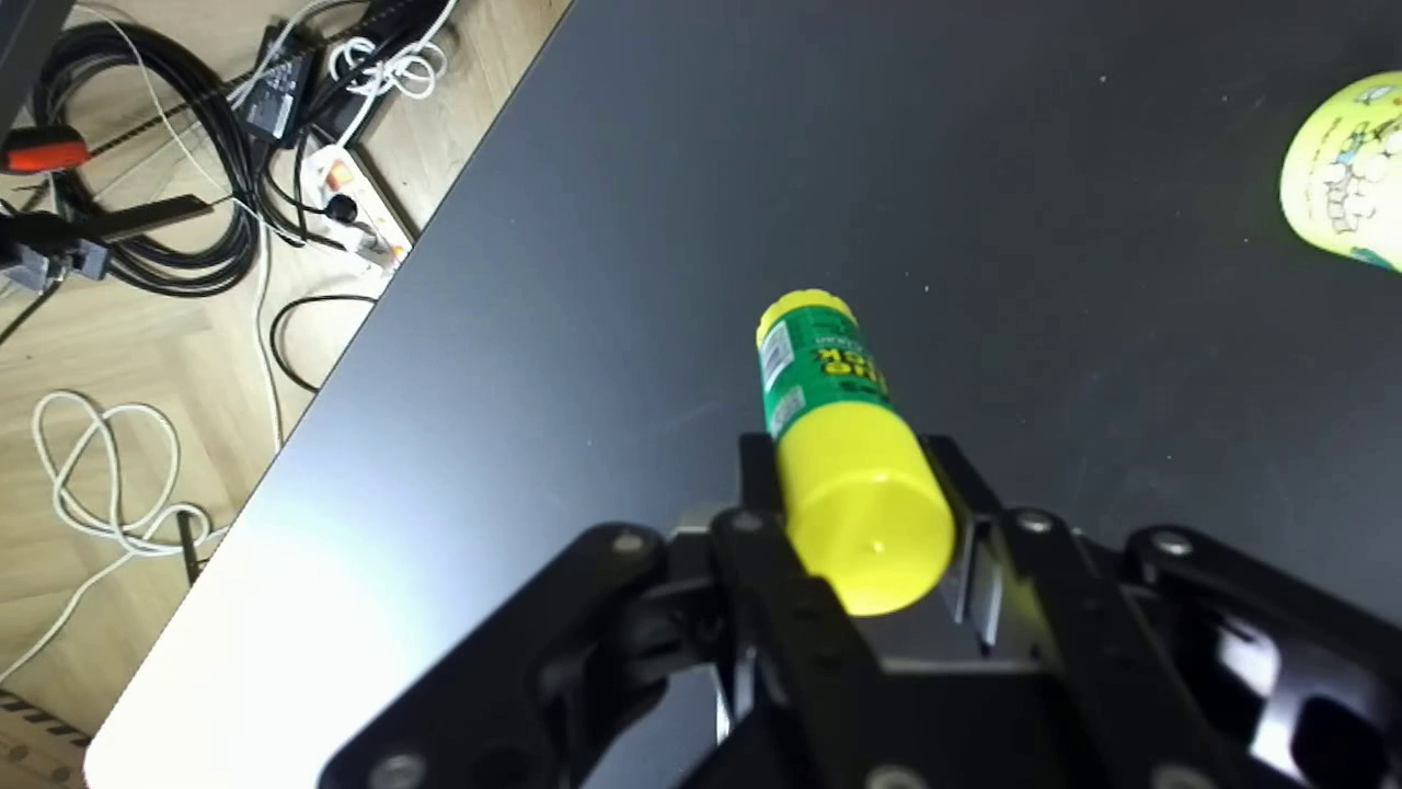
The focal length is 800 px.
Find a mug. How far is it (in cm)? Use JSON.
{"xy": [1353, 181], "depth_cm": 34.7}
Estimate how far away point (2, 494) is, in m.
1.25
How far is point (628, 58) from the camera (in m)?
0.36
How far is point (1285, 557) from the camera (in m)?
0.47
